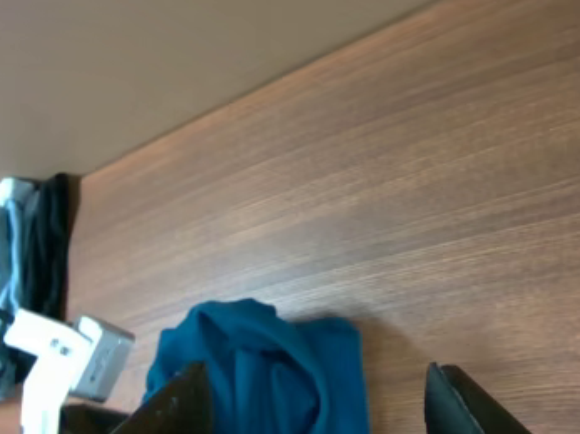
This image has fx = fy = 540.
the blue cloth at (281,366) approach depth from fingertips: 233 mm
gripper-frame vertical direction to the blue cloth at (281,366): Down
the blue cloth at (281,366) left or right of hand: Left
